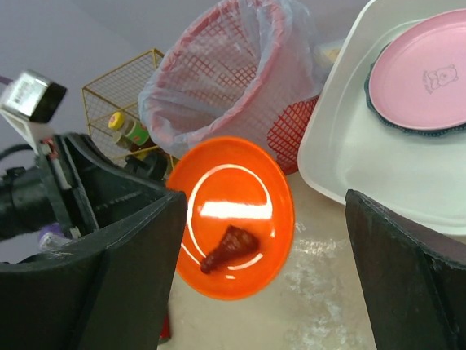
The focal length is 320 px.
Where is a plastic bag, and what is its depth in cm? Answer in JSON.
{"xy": [241, 74], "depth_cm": 58.1}
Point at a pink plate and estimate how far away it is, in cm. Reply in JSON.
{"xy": [446, 72], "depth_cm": 45.7}
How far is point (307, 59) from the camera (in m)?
0.435
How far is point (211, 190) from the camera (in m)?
0.325
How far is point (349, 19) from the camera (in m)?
0.612
